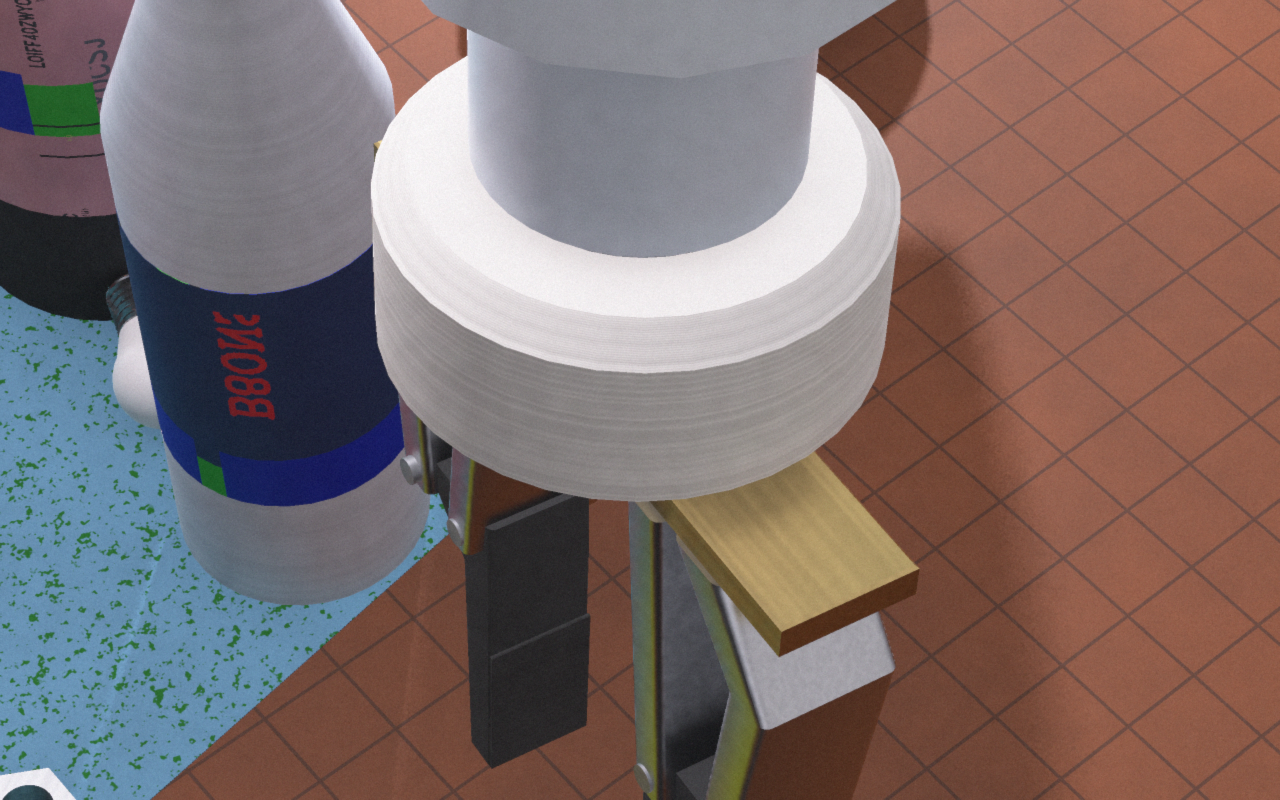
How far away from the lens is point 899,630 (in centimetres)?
74.1

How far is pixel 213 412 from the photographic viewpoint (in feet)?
2.26

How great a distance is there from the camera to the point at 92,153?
2.450ft

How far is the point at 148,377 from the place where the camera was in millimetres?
758

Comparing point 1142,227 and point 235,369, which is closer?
point 235,369

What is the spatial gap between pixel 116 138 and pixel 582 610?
0.18 metres

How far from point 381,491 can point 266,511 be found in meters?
0.03

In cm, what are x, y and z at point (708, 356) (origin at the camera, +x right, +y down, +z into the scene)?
(0.8, -0.5, 39.6)

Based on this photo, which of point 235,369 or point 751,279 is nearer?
point 751,279

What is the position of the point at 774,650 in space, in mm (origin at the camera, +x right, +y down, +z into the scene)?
(17, 32, 408)

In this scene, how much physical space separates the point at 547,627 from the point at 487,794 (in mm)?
209

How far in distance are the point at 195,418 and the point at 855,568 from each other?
310mm

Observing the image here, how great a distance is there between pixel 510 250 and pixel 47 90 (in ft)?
1.15

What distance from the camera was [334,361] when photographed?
0.68 m

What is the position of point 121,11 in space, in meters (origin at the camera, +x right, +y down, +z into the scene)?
(-0.116, -0.087, 0.715)

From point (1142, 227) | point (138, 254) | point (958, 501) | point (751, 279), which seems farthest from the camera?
point (1142, 227)

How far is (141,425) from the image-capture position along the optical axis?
0.78 metres

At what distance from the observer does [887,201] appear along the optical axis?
0.42 meters

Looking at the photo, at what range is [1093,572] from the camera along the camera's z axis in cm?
75.0

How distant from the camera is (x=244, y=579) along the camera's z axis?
0.74 metres

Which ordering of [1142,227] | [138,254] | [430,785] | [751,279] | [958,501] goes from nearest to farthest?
[751,279] → [138,254] → [430,785] → [958,501] → [1142,227]

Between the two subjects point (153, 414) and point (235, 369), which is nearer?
point (235, 369)

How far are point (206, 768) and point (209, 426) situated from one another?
3.19 inches
